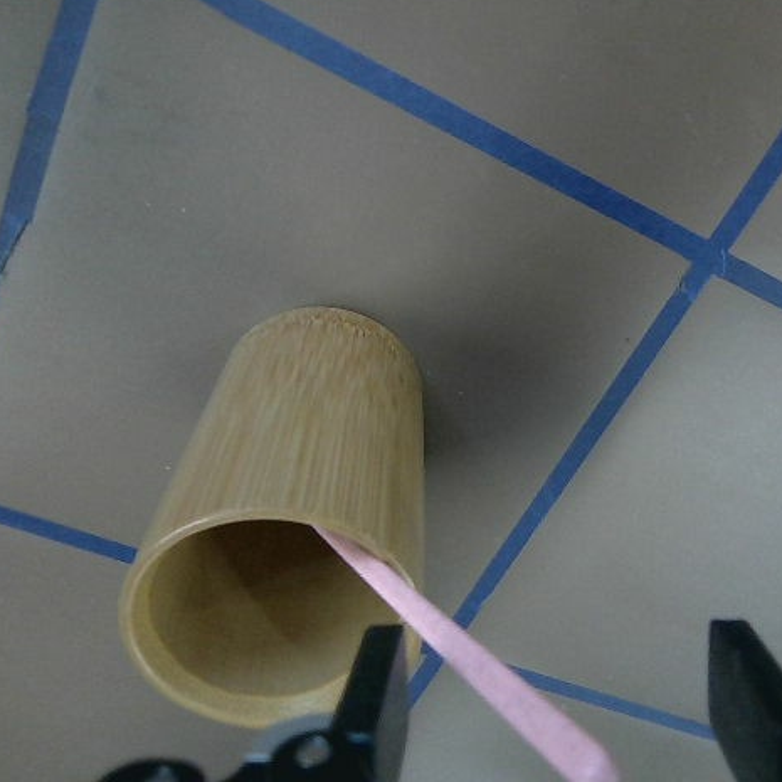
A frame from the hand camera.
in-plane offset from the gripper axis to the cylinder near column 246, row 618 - 95 mm to the left, 29 mm down
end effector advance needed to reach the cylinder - 95 mm
